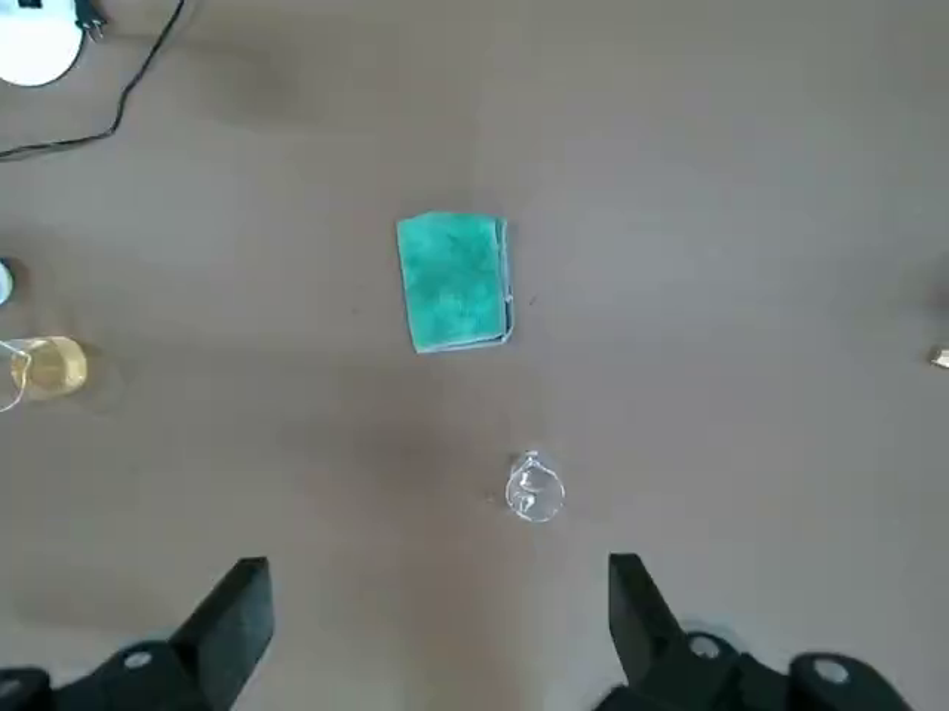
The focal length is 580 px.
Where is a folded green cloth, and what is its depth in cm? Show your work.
Pixel: (452, 283)
Edge pixels: (449, 213), (464, 348)
Span in the image = √((464 − 449)² + (348 − 213)²) = 136 px
Physical span ≈ 14.8 cm
Distance from the camera = focal length × physical span / span in the image = 580 × 14.8 / 136 = 63.1 cm
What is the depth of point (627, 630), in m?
0.123
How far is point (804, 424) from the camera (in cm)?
63.0
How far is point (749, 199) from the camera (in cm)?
60.9
